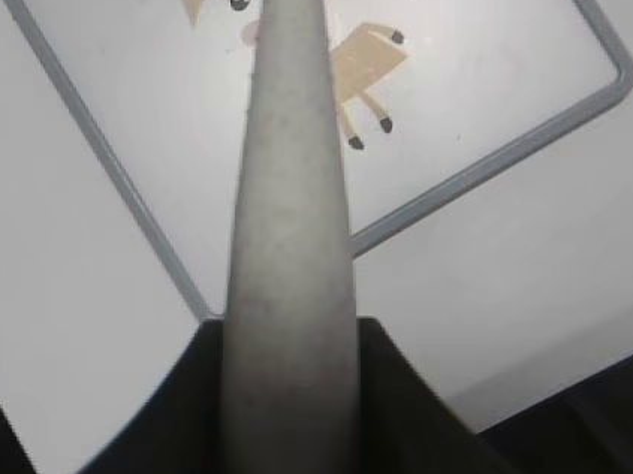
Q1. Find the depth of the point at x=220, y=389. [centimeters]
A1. 9.5

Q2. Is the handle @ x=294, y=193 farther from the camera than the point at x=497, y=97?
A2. no

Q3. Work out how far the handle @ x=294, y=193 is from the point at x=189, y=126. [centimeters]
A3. 23.9

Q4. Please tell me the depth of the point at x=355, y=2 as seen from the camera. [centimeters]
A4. 32.2

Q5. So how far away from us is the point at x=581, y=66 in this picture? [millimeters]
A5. 314

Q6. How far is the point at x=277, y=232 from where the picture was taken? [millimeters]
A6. 101

